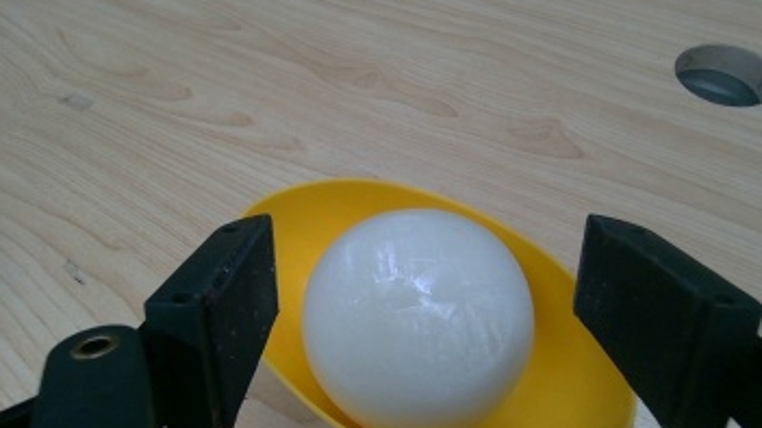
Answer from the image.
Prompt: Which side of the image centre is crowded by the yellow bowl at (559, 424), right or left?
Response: right

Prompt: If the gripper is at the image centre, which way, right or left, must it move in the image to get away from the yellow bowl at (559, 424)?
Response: left

